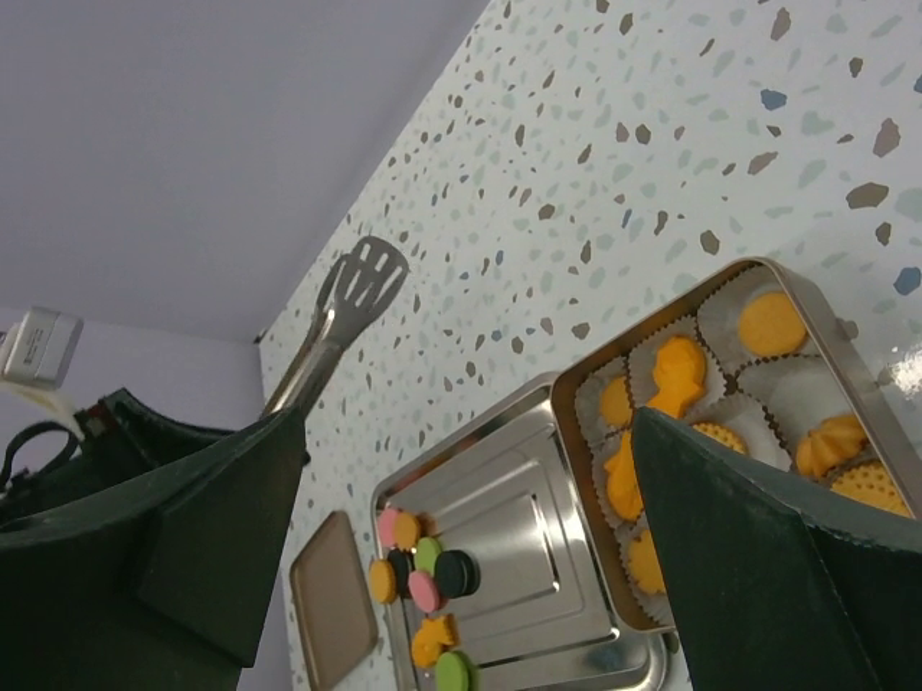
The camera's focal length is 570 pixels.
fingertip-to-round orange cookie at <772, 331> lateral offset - Right by 19 cm
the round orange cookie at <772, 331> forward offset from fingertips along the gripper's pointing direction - 15 cm
